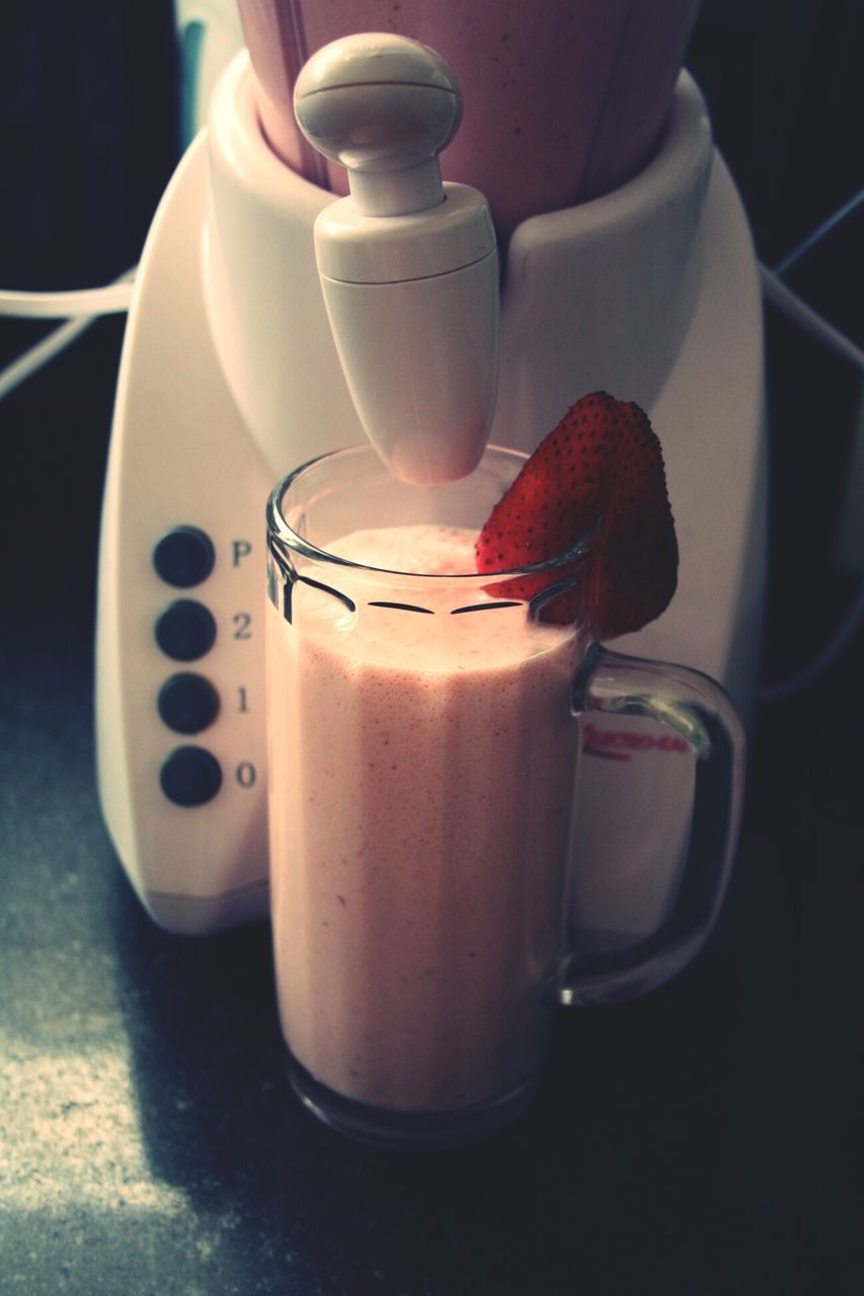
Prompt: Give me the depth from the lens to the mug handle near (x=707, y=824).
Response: ~18.3 inches

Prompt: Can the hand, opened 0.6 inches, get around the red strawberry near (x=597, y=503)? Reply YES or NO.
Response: NO

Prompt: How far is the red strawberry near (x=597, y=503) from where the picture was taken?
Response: ~16.6 inches

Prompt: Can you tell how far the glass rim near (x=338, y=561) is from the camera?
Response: ~16.4 inches

